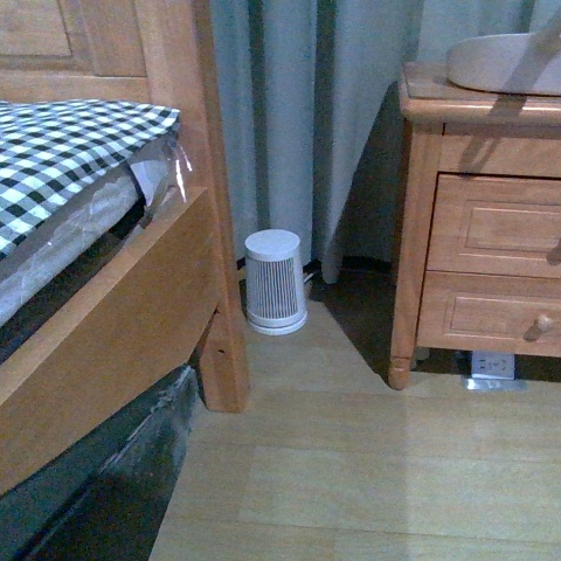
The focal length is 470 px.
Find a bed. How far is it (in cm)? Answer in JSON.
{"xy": [73, 293], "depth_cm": 34.7}
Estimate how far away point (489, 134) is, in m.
0.587
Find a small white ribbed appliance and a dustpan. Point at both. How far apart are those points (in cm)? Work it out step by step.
Small white ribbed appliance: pixel (274, 282), depth ≈ 91.4 cm
Dustpan: pixel (535, 61), depth ≈ 56.2 cm
Gap in the image plane ≈ 45.2 cm
Depth gap = 91.4 - 56.2 = 35.2 cm
Total distance = √(gap in the image plane² + depth gap²) = √(45.2² + 35.2²) = 57.3 cm
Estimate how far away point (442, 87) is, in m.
0.635
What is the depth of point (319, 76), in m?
0.887
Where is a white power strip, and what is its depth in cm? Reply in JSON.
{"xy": [492, 365], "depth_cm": 88.0}
